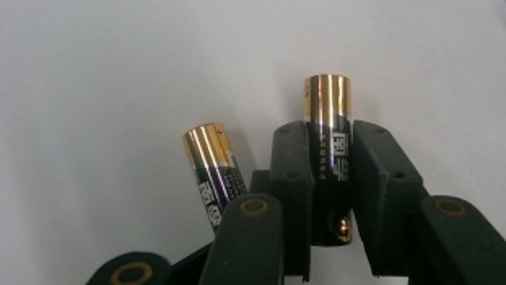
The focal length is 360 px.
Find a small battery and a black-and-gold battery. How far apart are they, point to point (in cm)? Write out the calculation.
Small battery: pixel (205, 140), depth: about 11.3 cm
Black-and-gold battery: pixel (327, 87), depth: about 9.4 cm
Gap in the image plane: about 4.0 cm
Depth gap = 11.3 - 9.4 = 1.9 cm
Straight-line distance = sqrt(gap in the image plane^2 + depth gap^2) = sqrt(4.0^2 + 1.9^2) = 4.4 cm
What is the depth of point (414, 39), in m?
0.130
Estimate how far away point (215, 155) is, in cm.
11.2
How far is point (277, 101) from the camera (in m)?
0.127
